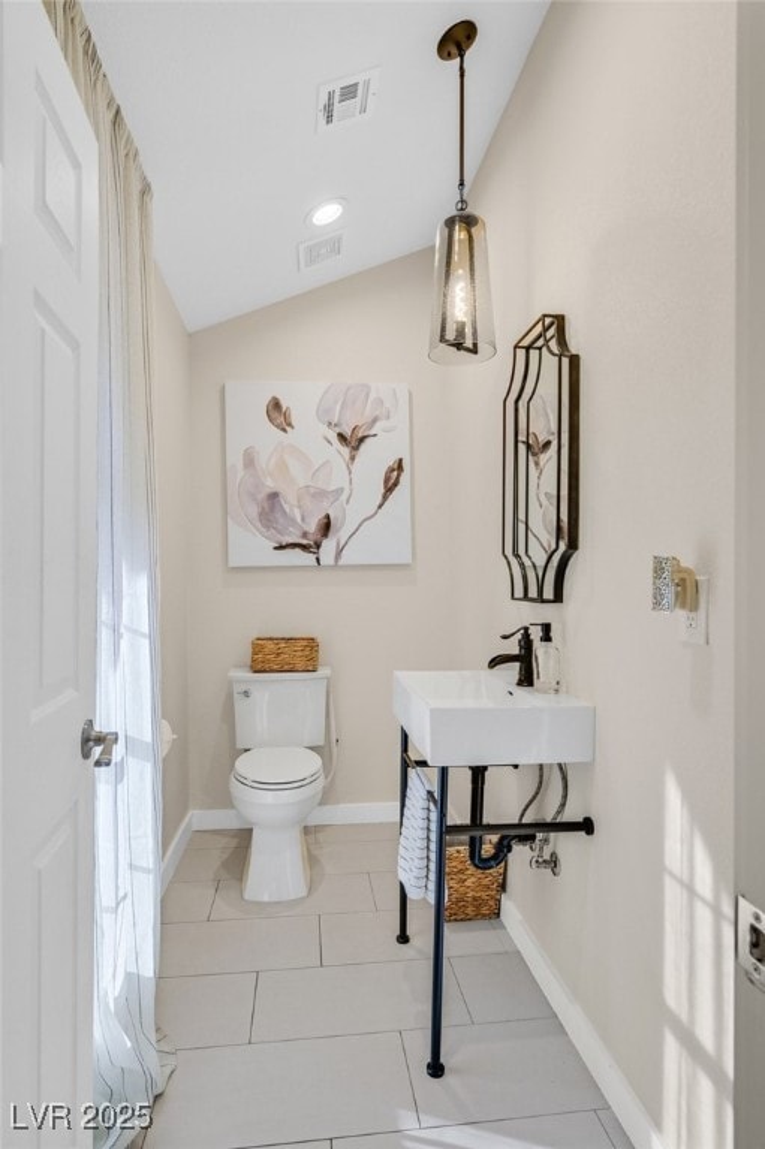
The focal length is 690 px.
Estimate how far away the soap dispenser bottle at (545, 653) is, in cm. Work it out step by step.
Endpoints: (546, 622), (548, 692)
Physical span ≈ 20.3 cm
Apparent span = √((548 − 546)² + (692 − 622)²) = 70 px
Depth = focal length × physical span ÷ apparent span = 690 × 20.3 ÷ 70 = 200.1 cm
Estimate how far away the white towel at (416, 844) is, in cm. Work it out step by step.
Endpoints: (420, 769), (415, 901)
Physical span ≈ 38.5 cm
Apparent span = √((420 − 415)² + (901 − 769)²) = 132 px
Depth = focal length × physical span ÷ apparent span = 690 × 38.5 ÷ 132 = 201.2 cm
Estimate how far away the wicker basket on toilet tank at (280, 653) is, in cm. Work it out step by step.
Endpoints: (249, 656), (319, 656)
Physical span ≈ 32.1 cm
Apparent span = 319 − 249 = 70 px
Depth = focal length × physical span ÷ apparent span = 690 × 32.1 ÷ 70 = 316.4 cm
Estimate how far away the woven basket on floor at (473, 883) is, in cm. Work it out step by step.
Endpoints: (465, 843), (465, 922)
Physical span ≈ 28.3 cm
Apparent span = 922 − 843 = 79 px
Depth = focal length × physical span ÷ apparent span = 690 × 28.3 ÷ 79 = 247.2 cm
